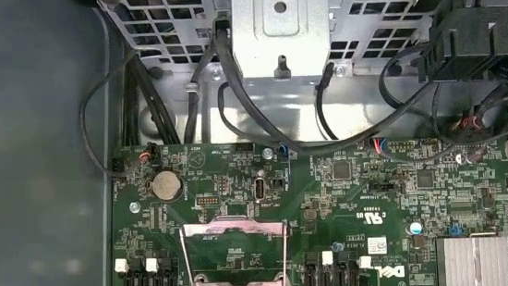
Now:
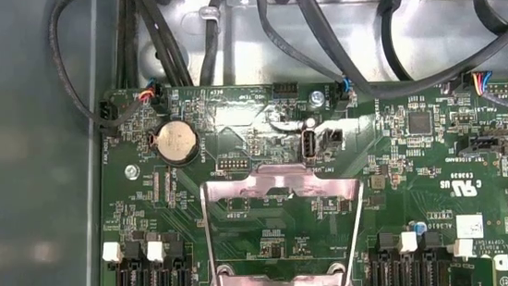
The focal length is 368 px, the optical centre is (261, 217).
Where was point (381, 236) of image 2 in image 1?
[309, 254]
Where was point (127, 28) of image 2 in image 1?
[130, 97]
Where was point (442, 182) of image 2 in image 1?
[358, 214]
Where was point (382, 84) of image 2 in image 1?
[312, 145]
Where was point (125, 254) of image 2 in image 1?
[130, 267]
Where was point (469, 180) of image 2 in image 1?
[377, 212]
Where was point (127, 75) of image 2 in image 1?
[130, 132]
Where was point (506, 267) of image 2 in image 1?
[403, 275]
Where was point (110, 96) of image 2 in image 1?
[118, 151]
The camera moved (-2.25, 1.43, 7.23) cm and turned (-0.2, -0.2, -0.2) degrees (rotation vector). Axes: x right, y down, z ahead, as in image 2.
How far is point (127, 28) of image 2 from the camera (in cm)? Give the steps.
In image 1: (130, 97)
Lens distortion: small
Corrected for the turn = (130, 97) rotated by (0.2, 0.2, 0.2) degrees = (132, 95)
Shift in y = 95 − 28 = 67 px
Pixels from centre = 95 − 217 = -122 px
Depth = (focal length × move down − pixels from centre × move ahead) ÷ shift = (368 × 1.43 − (-122) × 7.23) ÷ 67 = (526.24 − (-882.06)) ÷ 67 = 1408.3 ÷ 67 = 21.0 cm
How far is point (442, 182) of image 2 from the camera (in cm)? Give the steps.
In image 1: (358, 214)
Lens distortion: small
Corrected for the turn = (358, 214) rotated by (0.2, 0.2, 0.2) degrees = (359, 213)
Shift in x = 359 − 442 = -83 px
Pixels from centre = 359 − 261 = 98 px
Depth = (focal length × move right − pixels from centre × move ahead) ÷ shift = (368 × (-2.25) − 98 × 7.23) ÷ (-83) = (-828 − 708.54) ÷ (-83) = -1536.54 ÷ (-83) = 18.5 cm
